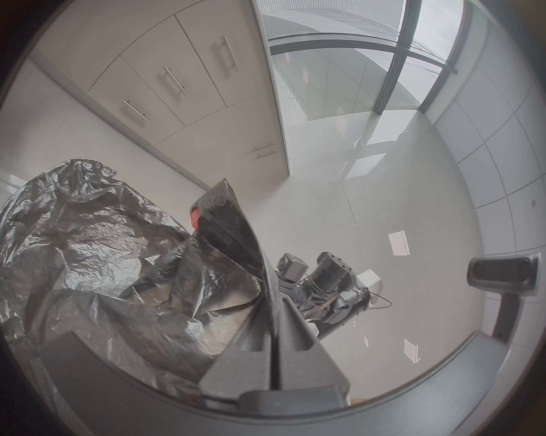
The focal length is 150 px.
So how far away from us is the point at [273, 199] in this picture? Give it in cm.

Its depth is about 126.4 centimeters.

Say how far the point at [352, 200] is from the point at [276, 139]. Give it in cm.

It's about 78.3 centimeters.

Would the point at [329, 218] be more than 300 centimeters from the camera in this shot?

nope

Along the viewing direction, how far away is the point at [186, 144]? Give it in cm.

Estimated at 67.8 centimeters.

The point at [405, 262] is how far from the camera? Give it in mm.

I'd estimate 948 millimeters.

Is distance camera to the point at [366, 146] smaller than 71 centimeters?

nope

